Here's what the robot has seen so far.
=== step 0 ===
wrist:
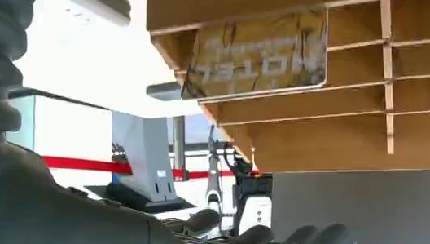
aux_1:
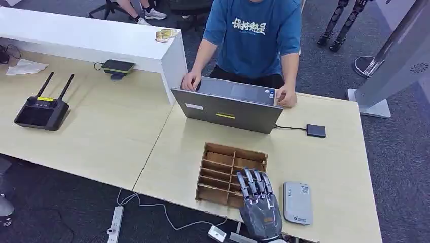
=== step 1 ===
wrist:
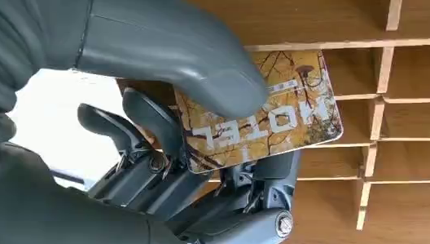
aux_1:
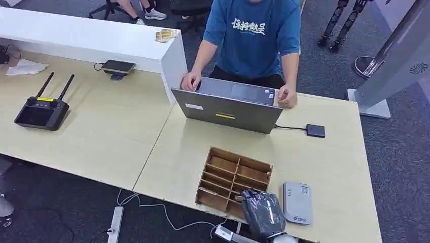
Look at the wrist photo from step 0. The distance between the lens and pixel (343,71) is 17.1 centimetres.
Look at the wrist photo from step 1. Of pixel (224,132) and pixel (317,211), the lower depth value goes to pixel (224,132).
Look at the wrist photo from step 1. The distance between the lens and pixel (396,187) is 22.4 centimetres.
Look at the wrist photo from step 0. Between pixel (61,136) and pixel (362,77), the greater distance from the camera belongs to pixel (61,136).
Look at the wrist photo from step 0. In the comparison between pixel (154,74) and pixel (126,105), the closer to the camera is pixel (154,74).
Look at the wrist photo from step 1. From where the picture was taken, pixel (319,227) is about 23.0 centimetres away.
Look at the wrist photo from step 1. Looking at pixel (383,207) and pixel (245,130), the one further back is pixel (383,207).
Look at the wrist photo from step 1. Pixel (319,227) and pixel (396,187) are 5.9 centimetres apart.
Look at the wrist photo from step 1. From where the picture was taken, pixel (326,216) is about 23.1 centimetres away.
